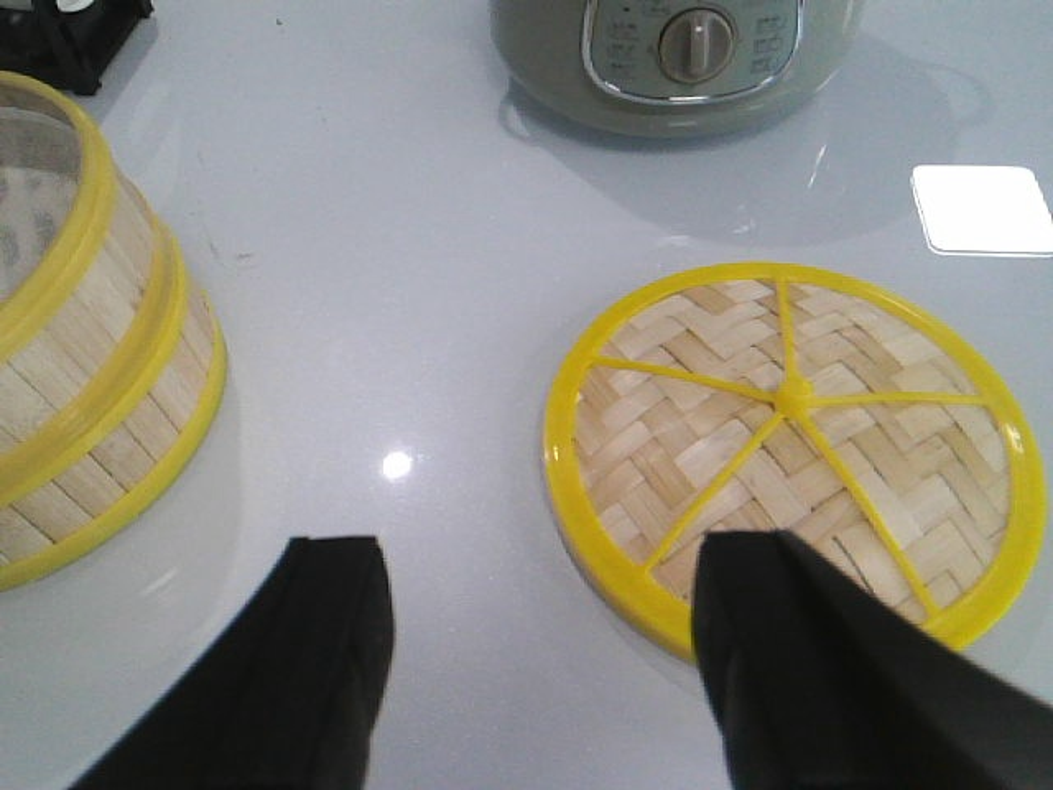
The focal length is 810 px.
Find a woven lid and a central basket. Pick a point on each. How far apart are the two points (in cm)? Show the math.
Woven lid: pixel (744, 395), depth ≈ 36.4 cm
Central basket: pixel (111, 344), depth ≈ 34.4 cm
Offset in the image plane ≈ 27.4 cm
Depth offset = 36.4 − 34.4 = 2.0 cm
Total distance = √(offset in the image plane² + depth offset²) = √(27.4² + 2.0²) = 27.5 cm
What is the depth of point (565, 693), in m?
0.327
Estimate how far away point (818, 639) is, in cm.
8.3
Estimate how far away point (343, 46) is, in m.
0.626
